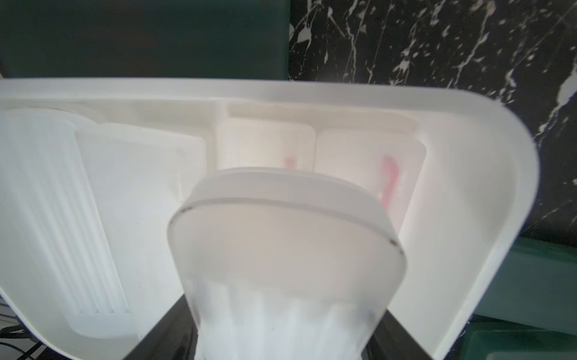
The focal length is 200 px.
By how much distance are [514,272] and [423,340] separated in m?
0.088

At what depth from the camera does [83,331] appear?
0.632ft

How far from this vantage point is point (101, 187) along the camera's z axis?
12.5 cm

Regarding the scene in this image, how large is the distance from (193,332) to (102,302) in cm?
17.3

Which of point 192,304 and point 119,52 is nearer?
point 192,304

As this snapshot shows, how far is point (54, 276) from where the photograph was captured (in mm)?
165

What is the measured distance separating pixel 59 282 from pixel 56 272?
0.010 m

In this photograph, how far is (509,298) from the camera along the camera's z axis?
172 millimetres

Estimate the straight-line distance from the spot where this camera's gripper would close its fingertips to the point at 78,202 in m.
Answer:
0.145

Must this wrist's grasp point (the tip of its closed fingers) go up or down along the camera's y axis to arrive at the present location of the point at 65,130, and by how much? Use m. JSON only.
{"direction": "up", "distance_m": 0.079}

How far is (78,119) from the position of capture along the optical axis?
0.116 m

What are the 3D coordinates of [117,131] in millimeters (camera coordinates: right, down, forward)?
(-94, -27, 117)

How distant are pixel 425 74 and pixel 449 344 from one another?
18.1 centimetres

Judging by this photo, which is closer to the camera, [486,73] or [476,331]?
[486,73]

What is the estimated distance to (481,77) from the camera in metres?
0.134

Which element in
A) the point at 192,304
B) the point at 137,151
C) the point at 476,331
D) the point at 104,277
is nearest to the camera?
the point at 192,304

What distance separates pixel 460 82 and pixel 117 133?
0.220 m

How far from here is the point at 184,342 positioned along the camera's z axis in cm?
7.2

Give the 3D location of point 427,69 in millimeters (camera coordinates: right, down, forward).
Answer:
(99, -70, 135)

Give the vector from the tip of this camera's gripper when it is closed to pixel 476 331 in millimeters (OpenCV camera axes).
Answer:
(211, 99, 122)

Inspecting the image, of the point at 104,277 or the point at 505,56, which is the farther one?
the point at 104,277

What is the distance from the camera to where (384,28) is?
0.130 meters

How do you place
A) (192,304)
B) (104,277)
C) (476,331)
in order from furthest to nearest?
(476,331) → (104,277) → (192,304)

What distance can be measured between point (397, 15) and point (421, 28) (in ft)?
0.058

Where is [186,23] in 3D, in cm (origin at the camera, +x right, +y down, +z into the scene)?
(-5.6, -8.8, 12.0)

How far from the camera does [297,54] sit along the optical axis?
0.140 m

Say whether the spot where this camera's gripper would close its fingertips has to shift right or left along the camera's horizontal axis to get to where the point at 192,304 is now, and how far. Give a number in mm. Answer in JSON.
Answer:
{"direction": "left", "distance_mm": 28}
